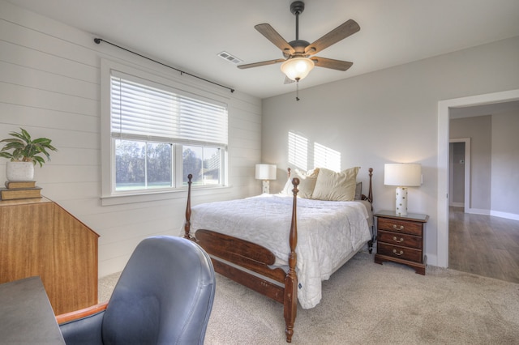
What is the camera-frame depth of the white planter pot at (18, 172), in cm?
182.5
